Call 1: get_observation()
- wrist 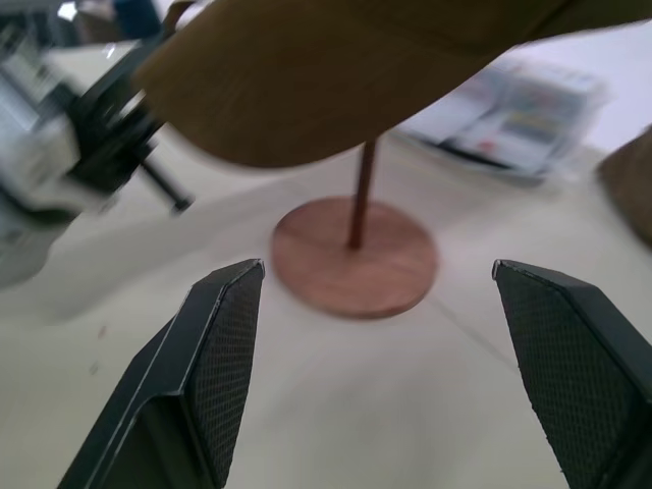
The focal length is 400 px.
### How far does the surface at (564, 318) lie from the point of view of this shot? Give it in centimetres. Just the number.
7.1

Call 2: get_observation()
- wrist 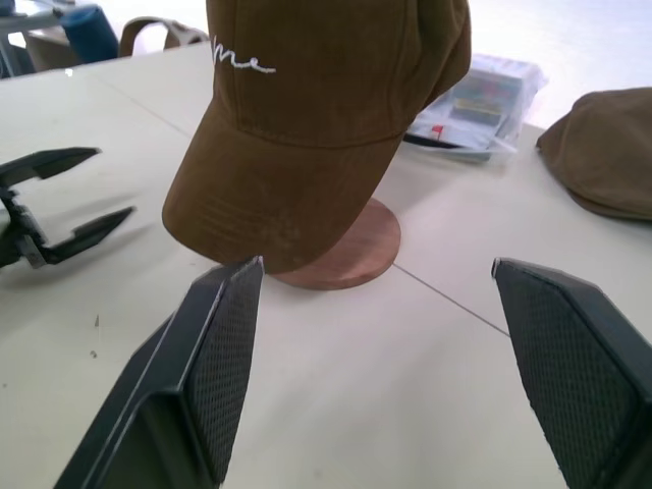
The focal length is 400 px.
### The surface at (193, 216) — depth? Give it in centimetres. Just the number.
26.0

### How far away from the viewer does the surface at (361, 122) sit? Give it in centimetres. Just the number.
23.6

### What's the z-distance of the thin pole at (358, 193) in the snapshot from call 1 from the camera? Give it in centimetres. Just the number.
32.9

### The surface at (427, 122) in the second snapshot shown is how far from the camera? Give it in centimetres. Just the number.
51.5

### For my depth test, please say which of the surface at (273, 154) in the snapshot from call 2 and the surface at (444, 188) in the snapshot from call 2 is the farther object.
surface at (444, 188) in the snapshot from call 2

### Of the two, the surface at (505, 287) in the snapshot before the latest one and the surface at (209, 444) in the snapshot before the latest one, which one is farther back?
surface at (505, 287) in the snapshot before the latest one

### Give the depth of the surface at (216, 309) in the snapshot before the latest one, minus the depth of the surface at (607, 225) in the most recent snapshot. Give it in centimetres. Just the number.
-35.7

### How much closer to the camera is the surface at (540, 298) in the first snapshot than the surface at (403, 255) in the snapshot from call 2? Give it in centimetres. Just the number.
29.5

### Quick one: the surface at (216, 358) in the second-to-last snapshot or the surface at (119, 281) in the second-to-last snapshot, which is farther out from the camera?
surface at (119, 281) in the second-to-last snapshot

